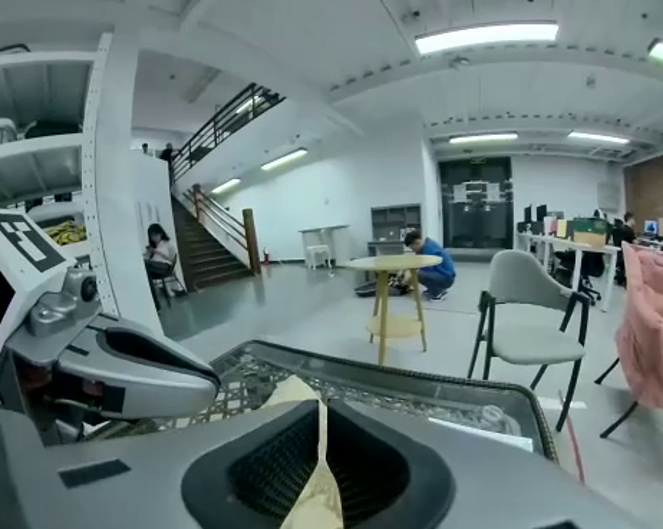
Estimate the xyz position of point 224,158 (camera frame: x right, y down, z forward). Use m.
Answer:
(-2.336, -2.429, 4.423)

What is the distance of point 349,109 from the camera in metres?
3.184

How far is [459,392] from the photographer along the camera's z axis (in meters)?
0.287

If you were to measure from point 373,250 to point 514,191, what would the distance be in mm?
3848

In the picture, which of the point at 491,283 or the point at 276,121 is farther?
the point at 276,121

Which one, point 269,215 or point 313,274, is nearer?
point 313,274

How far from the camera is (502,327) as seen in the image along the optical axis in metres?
0.868

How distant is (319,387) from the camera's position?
0.351m

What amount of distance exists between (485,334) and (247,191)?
5.740 m

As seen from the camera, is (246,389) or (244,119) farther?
(244,119)

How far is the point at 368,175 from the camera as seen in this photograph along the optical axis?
3.844m

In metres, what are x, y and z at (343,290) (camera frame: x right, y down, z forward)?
(0.179, 0.372, 3.142)

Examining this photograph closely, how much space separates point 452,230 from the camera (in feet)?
16.726

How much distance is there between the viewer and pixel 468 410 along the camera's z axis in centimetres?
24.9

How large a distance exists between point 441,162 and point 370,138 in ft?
7.757

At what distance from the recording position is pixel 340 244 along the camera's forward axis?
3.936 meters

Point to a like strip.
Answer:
(310, 518)

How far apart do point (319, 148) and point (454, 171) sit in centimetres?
325.4
